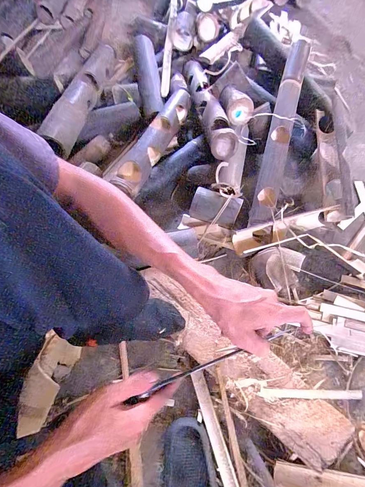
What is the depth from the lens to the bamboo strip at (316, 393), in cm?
53.6
